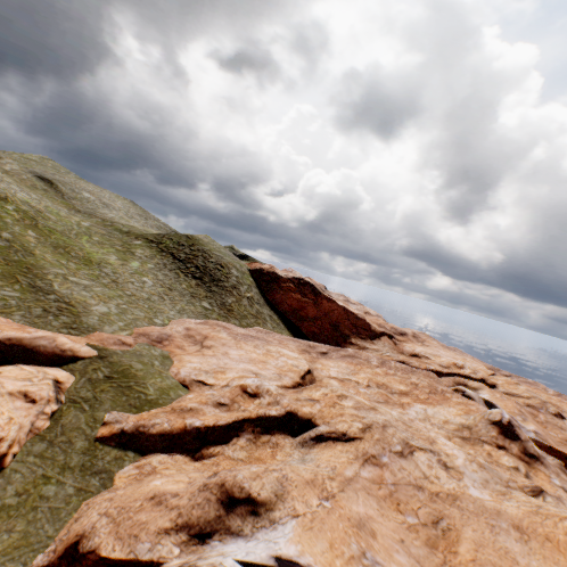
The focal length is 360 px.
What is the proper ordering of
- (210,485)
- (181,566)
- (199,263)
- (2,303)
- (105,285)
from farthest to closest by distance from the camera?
(199,263), (105,285), (2,303), (210,485), (181,566)

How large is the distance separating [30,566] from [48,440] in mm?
6174

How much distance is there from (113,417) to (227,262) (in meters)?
35.5

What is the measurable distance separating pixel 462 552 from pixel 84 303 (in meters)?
30.8

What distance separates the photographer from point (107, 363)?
1005 inches

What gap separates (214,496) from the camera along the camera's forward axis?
1567 centimetres

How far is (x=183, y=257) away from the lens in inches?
2048

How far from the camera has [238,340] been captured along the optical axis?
37408mm

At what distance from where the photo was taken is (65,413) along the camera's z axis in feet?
69.2

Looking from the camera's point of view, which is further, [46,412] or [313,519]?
[46,412]

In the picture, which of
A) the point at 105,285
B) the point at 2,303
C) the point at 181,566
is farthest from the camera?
the point at 105,285

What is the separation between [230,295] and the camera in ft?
163

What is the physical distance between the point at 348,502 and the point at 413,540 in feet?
13.9

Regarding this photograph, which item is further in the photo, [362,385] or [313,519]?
[362,385]

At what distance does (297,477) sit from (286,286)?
4341 cm

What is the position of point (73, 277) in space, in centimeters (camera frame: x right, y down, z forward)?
(-1964, -59, 3422)

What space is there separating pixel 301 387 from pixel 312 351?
11855mm

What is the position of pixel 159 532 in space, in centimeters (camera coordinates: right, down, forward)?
(-481, 970, 1449)

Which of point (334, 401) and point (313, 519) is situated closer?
point (313, 519)

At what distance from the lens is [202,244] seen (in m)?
58.4

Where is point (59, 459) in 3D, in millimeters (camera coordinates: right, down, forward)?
(-11305, 8892, 18724)

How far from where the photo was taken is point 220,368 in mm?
30455

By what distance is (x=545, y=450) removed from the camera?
37668 mm
